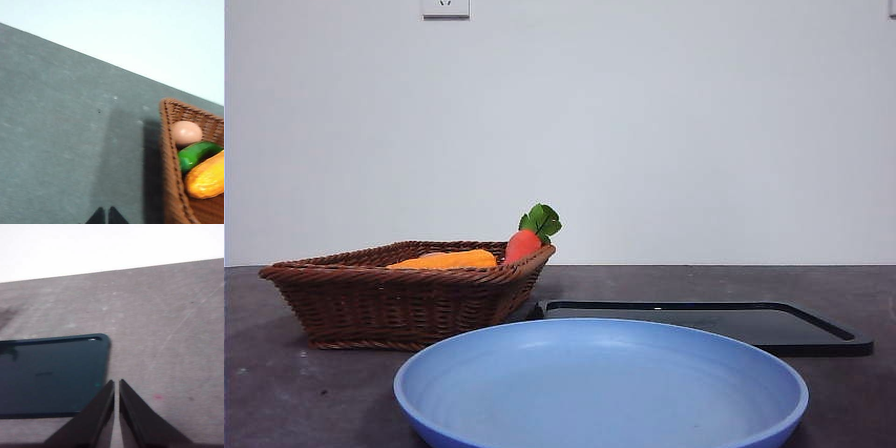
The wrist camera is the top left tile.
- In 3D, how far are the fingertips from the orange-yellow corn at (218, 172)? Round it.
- 26 centimeters.
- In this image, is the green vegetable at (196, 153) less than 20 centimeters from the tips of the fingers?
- Nope.
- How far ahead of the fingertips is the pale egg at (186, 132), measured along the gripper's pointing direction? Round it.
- 31 centimeters.
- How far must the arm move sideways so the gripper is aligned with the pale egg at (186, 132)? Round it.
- Right by 12 centimeters.
